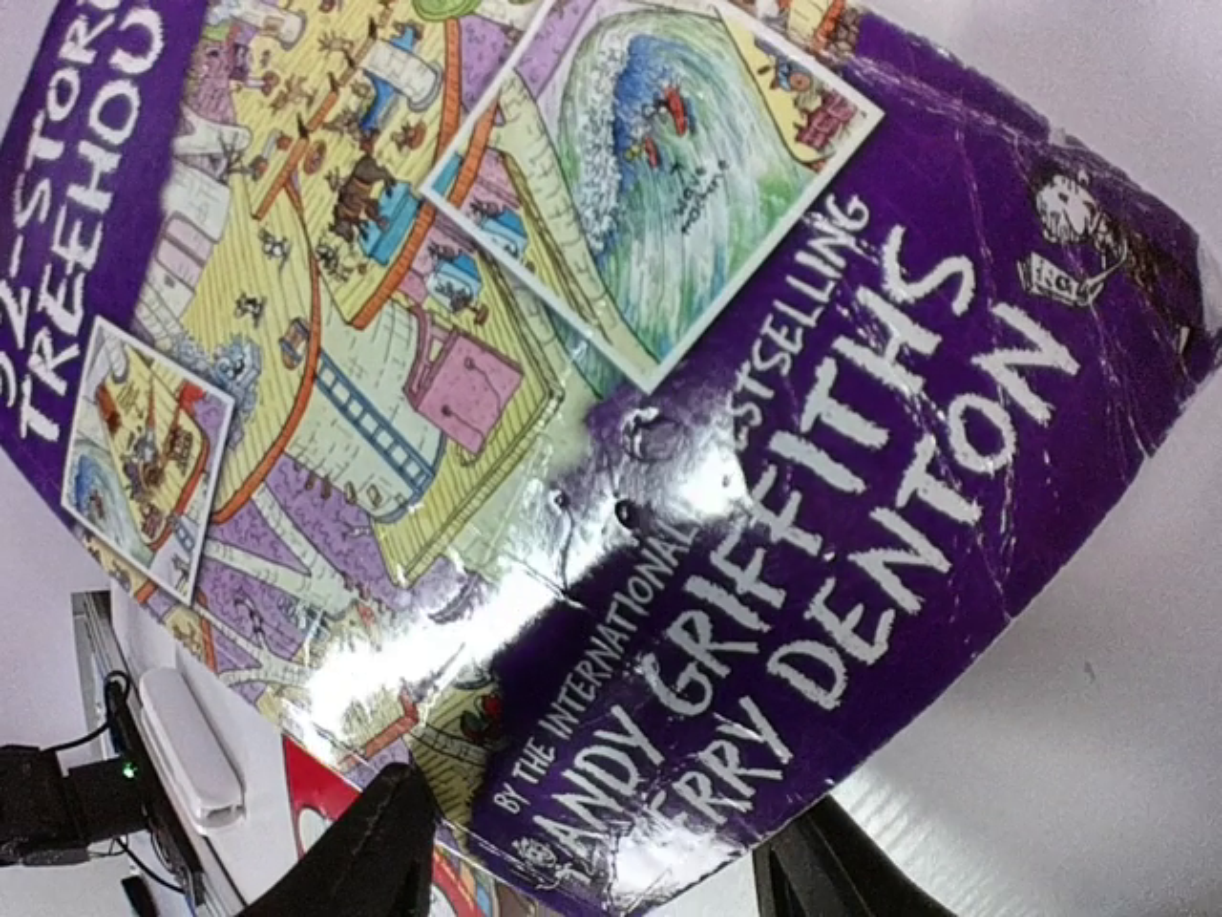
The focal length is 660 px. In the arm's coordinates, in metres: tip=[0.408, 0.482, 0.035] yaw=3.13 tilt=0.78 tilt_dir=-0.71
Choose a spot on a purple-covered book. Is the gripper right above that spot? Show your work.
Purple-covered book: pixel (587, 400)
Going straight down, the gripper lands at: (611, 789)
Error right in the image ≈ 0.014 m, ignoring height (the point only appears left of the landing spot because of the viewpoint)
Error up in the image ≈ 0.057 m
Image right, in the arm's axes = (cos(yaw), sin(yaw)) = (cos(3.13), sin(3.13)) = (-1.000, 0.012)
Image up, in the arm's axes = (-sin(yaw), cos(yaw)) = (-0.012, -1.000)
Move = error right * image right + error up * image up = 0.014 * (-1.000, 0.012) + 0.057 * (-0.012, -1.000) = (-0.015, -0.057) m
Target = tip + move = (0.408, 0.482) + (-0.015, -0.057) = (0.393, 0.425) m
Distance to move = sqrt((-0.015)^2 + (-0.057)^2) = 0.059 m
Lined up (within 0.02 m)? 0.059 >= 0.02, so no
